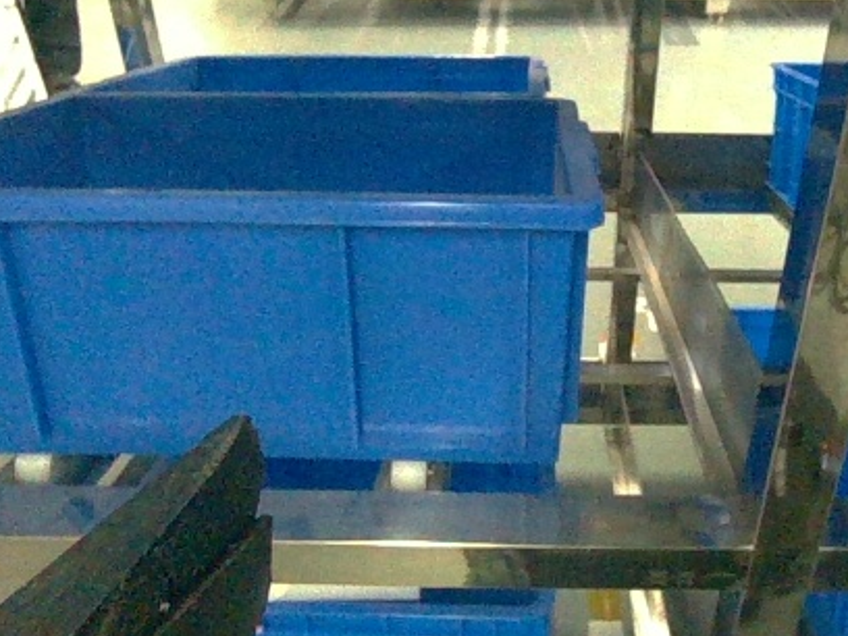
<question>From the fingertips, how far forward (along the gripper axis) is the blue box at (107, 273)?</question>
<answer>31.7cm</answer>
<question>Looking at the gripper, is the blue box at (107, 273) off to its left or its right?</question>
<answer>left</answer>
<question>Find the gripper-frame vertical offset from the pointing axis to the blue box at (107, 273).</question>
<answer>down: 18.3cm</answer>
